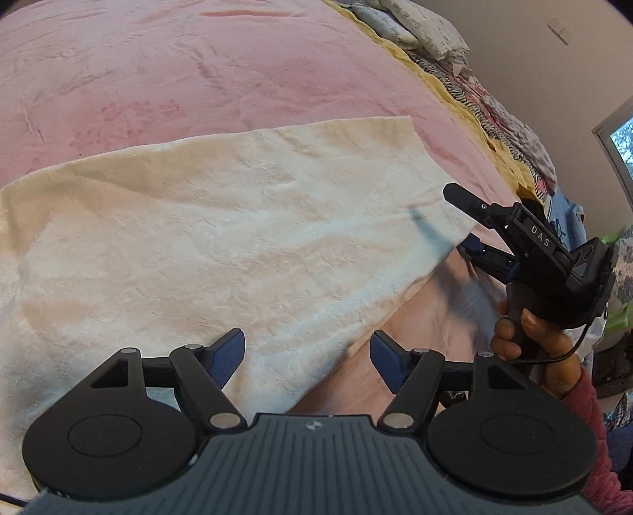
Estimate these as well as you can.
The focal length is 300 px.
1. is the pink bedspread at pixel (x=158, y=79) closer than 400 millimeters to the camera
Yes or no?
yes
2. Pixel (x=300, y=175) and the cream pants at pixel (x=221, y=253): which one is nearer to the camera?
the cream pants at pixel (x=221, y=253)
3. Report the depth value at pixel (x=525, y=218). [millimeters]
192 millimeters
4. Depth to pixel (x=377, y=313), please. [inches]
7.9 inches
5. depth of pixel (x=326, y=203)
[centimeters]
22.4 centimeters
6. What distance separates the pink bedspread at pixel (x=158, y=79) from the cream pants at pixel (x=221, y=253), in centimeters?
19.2 centimeters
